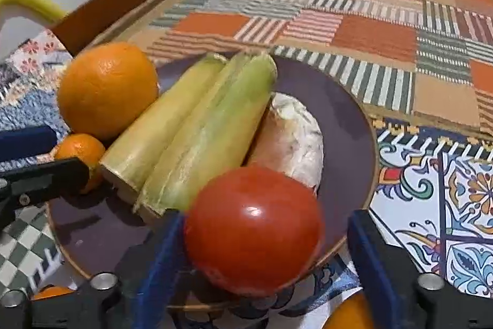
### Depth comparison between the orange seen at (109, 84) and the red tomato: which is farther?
the orange

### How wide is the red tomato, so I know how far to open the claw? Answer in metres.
approximately 0.045 meters

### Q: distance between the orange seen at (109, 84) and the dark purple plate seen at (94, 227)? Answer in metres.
approximately 0.078 meters

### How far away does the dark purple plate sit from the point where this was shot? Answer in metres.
approximately 0.157 meters

